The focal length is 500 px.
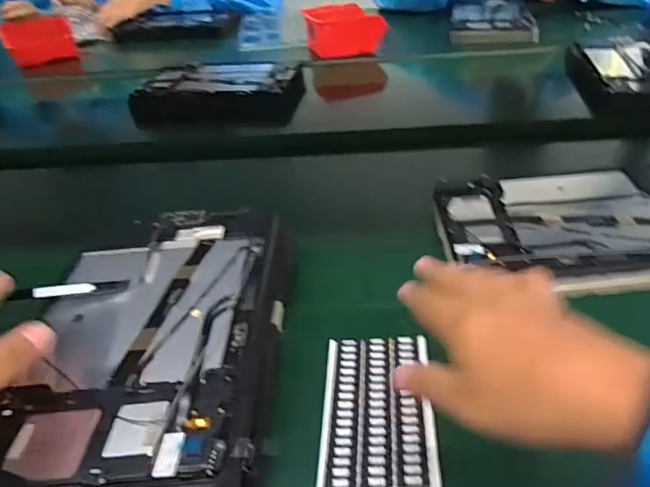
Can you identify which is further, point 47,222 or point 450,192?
point 47,222

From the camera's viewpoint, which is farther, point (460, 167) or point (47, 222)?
point (460, 167)

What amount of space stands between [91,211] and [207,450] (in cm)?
71.7

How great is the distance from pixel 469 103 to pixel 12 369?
4.009 feet

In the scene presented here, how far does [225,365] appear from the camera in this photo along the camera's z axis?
0.305 meters

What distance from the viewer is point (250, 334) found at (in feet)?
1.072

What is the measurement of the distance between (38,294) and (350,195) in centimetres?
64.3

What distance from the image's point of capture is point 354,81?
3.179 feet

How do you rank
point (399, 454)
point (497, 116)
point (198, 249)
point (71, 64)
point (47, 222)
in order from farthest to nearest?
1. point (497, 116)
2. point (71, 64)
3. point (47, 222)
4. point (198, 249)
5. point (399, 454)

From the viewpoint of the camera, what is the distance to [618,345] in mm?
195

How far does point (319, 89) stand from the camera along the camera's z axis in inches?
37.75

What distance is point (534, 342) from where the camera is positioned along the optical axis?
0.649 feet

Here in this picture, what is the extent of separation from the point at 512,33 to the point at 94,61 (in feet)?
2.820

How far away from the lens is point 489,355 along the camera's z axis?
0.195 meters

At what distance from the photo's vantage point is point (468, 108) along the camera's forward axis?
1294mm

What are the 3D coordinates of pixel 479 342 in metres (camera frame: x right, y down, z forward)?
(0.065, 0.041, 0.203)

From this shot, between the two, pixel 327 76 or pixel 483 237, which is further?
pixel 327 76

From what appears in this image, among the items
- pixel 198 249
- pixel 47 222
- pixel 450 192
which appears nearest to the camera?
pixel 198 249

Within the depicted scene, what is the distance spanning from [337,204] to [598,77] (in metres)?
0.475

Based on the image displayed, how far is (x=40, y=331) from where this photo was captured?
0.293 meters

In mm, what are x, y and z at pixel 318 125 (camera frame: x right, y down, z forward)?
(-9, -228, 994)

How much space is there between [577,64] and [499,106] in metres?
0.548

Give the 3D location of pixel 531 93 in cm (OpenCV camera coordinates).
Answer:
(52.6, -38.1, 124.4)
